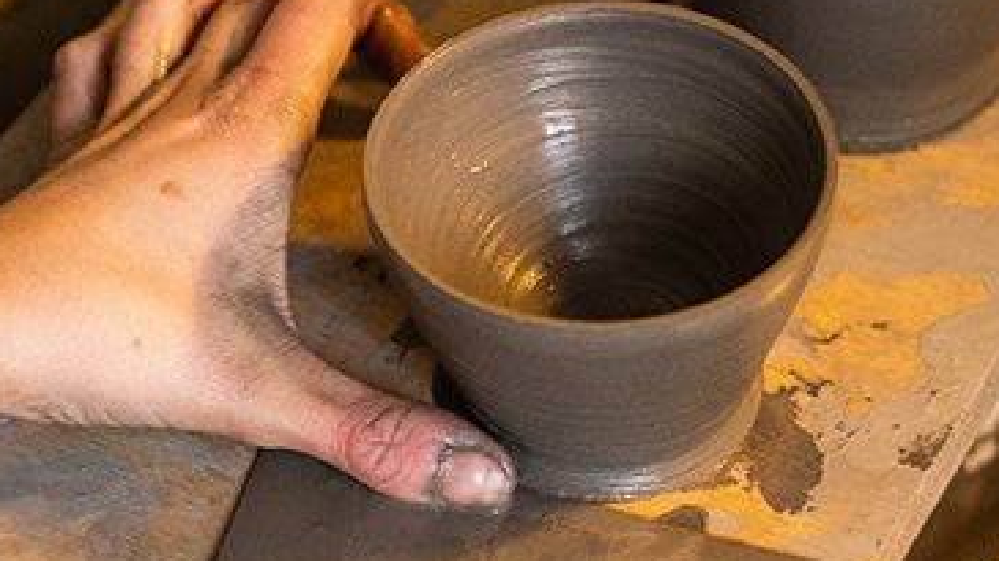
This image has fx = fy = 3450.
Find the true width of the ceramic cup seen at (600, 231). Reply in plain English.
It measures about 4.1 inches.
